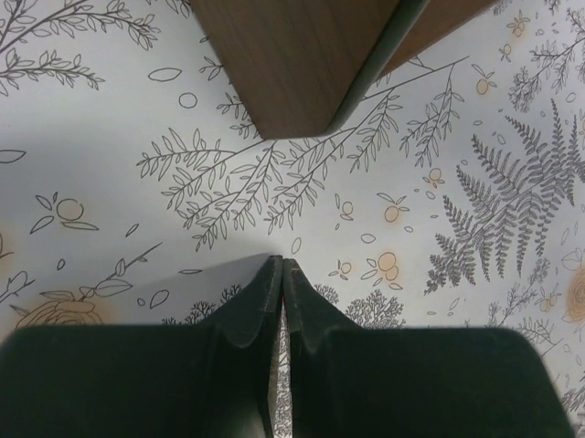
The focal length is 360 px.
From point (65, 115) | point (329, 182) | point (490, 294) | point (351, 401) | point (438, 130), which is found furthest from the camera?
point (490, 294)

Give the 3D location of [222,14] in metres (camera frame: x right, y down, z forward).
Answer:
(-0.019, -0.064, 0.110)

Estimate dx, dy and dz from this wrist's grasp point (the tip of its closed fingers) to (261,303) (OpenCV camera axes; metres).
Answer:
(-0.005, 0.003, -0.055)

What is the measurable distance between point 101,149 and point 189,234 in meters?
0.043

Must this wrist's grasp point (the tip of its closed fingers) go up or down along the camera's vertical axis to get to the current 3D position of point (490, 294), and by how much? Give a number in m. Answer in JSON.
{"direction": "down", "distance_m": 0.027}

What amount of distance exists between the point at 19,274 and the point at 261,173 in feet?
0.297

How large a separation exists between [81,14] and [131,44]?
1.6 centimetres

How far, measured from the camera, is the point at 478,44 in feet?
0.608

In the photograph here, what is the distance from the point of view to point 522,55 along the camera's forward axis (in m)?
0.201

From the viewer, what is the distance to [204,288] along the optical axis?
0.467ft

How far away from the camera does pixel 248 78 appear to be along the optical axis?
119mm

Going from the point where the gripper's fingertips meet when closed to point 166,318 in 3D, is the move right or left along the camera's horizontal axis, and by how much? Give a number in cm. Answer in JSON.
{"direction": "left", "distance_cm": 4.4}

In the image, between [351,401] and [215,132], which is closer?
[351,401]

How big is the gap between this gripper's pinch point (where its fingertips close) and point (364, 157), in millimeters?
63

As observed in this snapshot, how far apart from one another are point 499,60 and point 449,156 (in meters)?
0.062

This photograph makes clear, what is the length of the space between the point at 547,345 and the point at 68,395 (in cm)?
31.5

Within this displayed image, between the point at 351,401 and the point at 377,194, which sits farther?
the point at 377,194

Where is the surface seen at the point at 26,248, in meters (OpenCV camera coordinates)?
(-0.084, 0.009, 0.115)

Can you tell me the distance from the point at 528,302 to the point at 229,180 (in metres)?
0.221

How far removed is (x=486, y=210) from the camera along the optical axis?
0.678ft

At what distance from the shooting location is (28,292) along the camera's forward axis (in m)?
0.117

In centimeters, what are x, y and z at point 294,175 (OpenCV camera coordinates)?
(0.4, -2.0, 15.2)

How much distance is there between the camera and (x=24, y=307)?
117mm

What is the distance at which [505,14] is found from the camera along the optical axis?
19.0cm

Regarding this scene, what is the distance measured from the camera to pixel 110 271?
12.7 centimetres

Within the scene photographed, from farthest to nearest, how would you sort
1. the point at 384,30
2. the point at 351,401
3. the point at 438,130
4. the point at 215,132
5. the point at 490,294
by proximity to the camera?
the point at 490,294
the point at 438,130
the point at 215,132
the point at 384,30
the point at 351,401

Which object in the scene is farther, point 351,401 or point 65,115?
point 65,115
